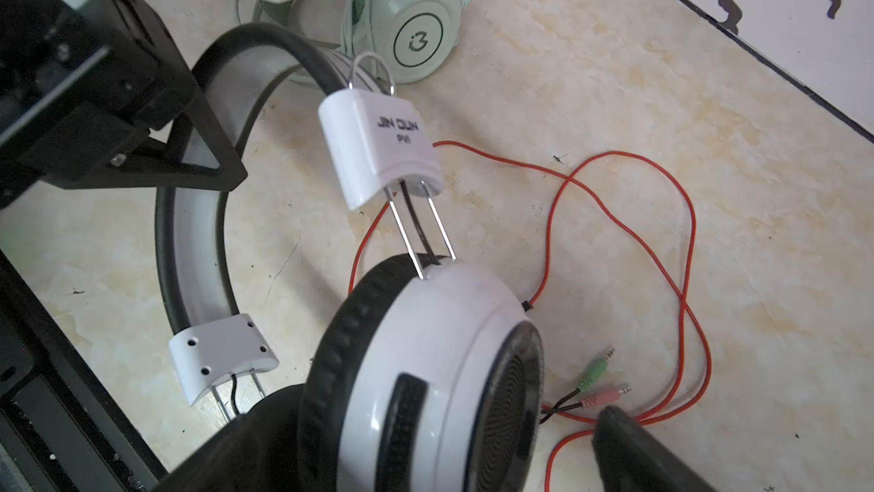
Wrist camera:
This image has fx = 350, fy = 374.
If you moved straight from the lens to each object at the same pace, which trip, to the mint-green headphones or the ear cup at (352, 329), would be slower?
the mint-green headphones
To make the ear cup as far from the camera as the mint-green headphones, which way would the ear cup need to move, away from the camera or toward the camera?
away from the camera
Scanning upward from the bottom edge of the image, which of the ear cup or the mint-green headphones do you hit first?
the ear cup
